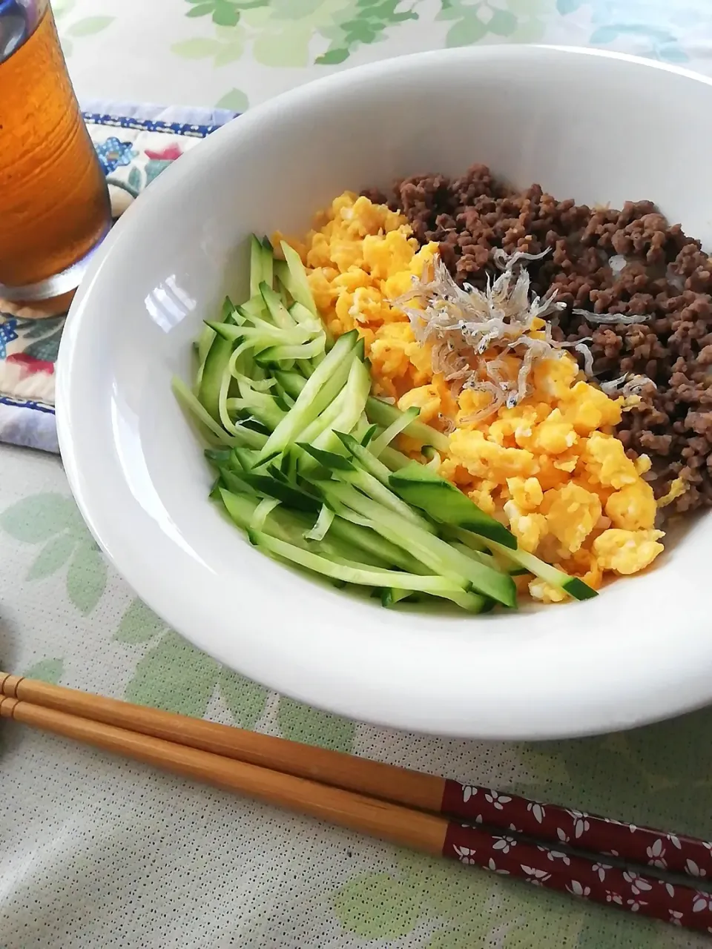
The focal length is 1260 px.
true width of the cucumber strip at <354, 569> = 0.4 cm
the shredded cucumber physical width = 5.0 cm
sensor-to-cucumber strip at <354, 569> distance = 30.2 cm
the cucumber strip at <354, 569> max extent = 5.2 cm
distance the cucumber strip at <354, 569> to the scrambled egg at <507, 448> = 5.0 cm
